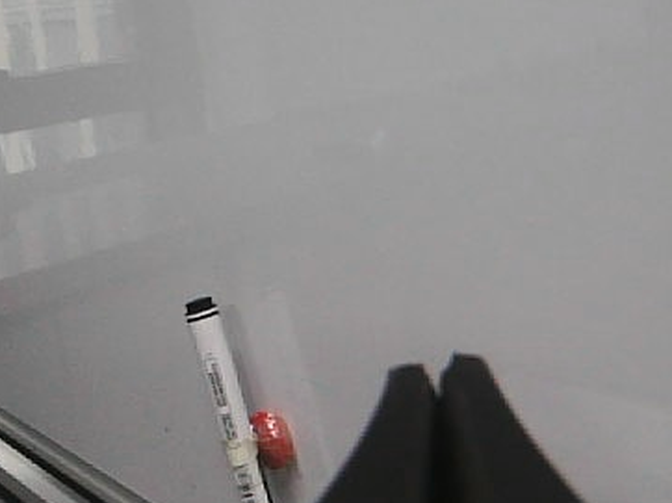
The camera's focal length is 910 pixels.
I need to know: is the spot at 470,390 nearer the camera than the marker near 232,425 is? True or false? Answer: true
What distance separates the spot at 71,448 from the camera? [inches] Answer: 26.1
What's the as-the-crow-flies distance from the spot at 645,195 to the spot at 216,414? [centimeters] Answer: 25.3
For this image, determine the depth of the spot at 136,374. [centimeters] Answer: 55.6
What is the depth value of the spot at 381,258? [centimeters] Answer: 37.5
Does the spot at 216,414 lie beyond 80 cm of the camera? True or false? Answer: false
